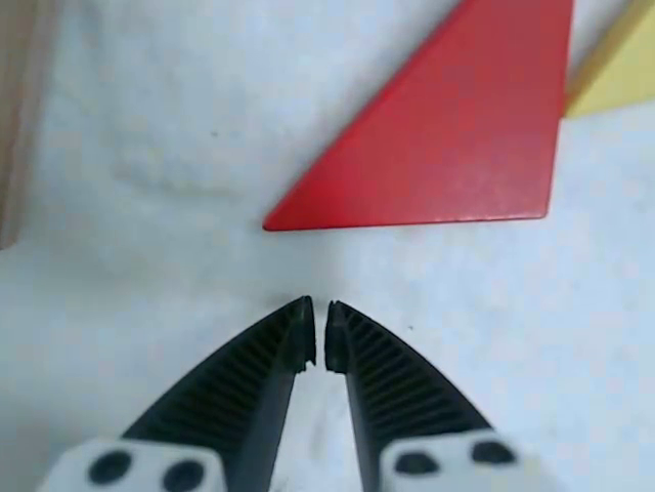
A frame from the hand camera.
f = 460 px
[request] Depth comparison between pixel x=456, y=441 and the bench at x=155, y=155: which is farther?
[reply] bench at x=155, y=155
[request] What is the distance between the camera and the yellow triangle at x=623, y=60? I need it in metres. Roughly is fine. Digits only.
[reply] 0.10
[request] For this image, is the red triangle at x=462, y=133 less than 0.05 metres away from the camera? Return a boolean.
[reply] false
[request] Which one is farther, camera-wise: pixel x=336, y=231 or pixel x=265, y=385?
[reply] pixel x=336, y=231
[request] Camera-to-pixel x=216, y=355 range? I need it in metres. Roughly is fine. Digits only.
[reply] 0.10
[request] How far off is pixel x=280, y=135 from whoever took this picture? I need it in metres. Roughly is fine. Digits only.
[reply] 0.11
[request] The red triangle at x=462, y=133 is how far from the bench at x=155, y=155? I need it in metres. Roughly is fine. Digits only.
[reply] 0.07
